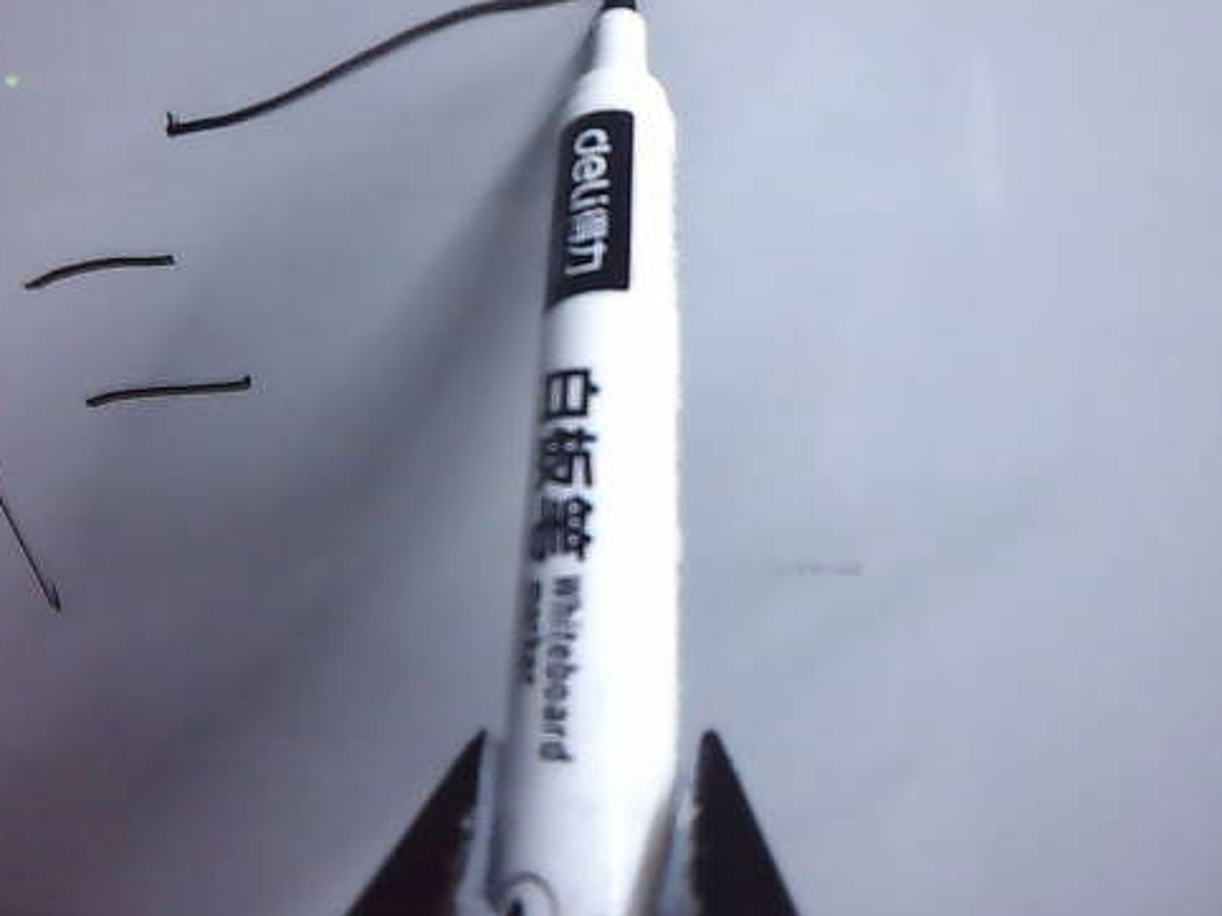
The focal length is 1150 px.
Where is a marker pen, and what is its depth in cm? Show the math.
Position in the image: (600, 469)
Edges: (533, 459), (680, 473)
Size in pixels = √((680 - 533)² + (473 - 459)²) = 148 px
True size ≈ 1.5 cm
Depth = focal length · true size / size in pixels = 1150 · 1.5 / 148 = 11.7 cm
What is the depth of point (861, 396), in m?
0.20
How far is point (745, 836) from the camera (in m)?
0.09
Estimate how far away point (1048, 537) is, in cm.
21.6
